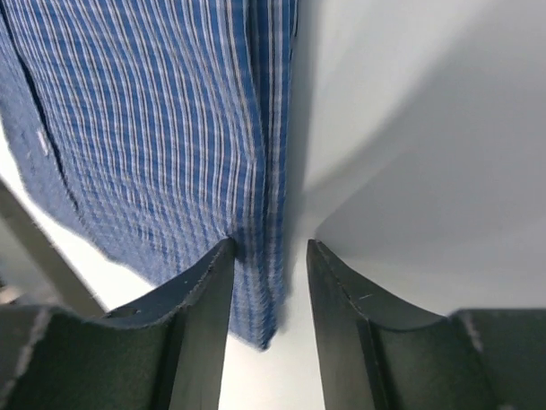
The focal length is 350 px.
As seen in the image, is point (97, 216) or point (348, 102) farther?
point (97, 216)

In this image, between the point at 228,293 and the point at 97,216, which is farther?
the point at 97,216

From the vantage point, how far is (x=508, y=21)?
0.295 ft

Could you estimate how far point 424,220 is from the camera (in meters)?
0.126

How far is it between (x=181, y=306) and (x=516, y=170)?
10.1cm

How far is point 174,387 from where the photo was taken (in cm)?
6.5

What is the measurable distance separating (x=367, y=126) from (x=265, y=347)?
0.138m

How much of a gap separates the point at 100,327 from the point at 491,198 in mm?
114

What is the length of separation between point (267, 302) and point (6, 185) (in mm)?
412

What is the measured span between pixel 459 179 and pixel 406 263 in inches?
1.59

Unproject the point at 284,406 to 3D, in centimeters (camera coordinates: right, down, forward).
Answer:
(0.8, 14.5, 25.2)

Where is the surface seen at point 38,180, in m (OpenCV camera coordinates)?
(-0.174, -0.018, 0.257)

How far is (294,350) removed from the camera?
0.213 m

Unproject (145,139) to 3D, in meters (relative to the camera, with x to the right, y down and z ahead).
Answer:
(-0.058, -0.030, 0.159)

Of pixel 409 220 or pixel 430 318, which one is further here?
pixel 409 220

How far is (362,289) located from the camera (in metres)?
0.091

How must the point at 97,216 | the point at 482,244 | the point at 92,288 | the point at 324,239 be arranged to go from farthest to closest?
the point at 92,288
the point at 97,216
the point at 324,239
the point at 482,244

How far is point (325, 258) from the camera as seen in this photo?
11.8 centimetres

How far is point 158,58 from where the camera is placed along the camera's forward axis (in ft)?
0.432

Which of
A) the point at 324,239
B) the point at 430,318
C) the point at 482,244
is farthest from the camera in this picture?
the point at 324,239

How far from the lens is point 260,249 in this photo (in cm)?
15.5

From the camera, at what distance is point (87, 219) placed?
0.220m

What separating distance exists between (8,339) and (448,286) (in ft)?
0.446
